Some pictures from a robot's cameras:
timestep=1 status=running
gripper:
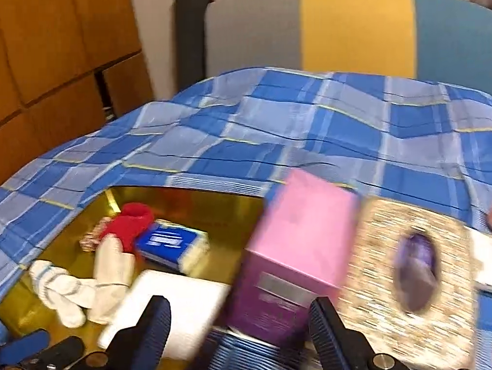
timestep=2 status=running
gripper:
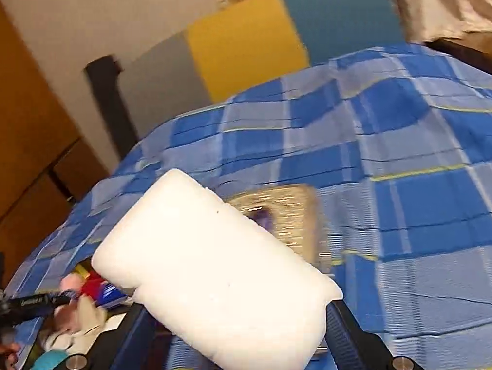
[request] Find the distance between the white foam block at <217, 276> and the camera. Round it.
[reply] approx. 11 cm
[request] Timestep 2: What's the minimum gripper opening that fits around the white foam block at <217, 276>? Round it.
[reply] approx. 5 cm
